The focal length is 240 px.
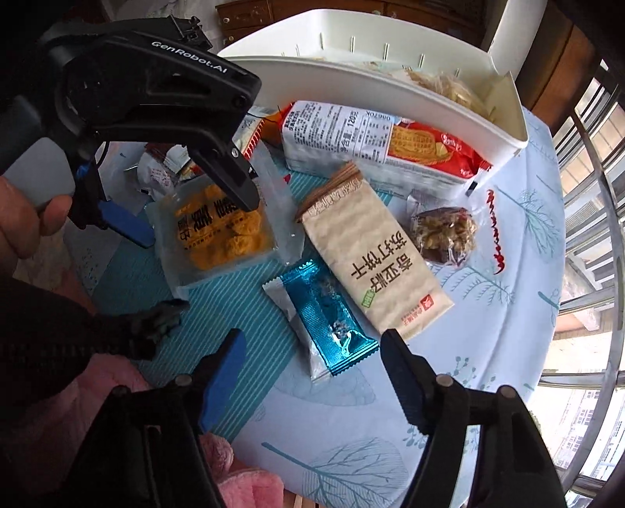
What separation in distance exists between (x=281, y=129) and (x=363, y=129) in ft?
0.20

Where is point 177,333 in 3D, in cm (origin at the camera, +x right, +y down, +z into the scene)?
(-11.7, 5.5, 17.6)

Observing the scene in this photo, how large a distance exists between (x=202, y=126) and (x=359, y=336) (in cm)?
14.8

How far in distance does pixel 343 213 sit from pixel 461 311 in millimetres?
123

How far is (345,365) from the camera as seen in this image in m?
0.15

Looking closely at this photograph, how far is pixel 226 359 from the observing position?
3.47 inches

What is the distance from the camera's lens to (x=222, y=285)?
0.18m

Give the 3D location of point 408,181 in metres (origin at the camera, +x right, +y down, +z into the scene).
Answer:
(0.073, -0.067, 0.164)

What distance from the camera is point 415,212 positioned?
182 millimetres

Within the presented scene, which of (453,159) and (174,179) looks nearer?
(453,159)

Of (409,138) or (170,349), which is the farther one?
(170,349)

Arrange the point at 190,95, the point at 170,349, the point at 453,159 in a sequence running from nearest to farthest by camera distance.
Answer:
the point at 190,95 < the point at 453,159 < the point at 170,349

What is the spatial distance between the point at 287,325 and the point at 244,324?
3.4cm

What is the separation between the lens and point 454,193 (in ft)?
0.52

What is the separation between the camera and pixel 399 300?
0.494 feet

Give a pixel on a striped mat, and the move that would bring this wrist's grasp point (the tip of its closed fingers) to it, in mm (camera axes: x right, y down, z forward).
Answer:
(242, 289), offset (-57, -20, 54)

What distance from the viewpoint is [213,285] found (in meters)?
0.19

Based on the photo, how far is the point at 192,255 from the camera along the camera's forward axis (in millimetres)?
159

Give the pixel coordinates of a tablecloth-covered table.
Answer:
(519, 250)
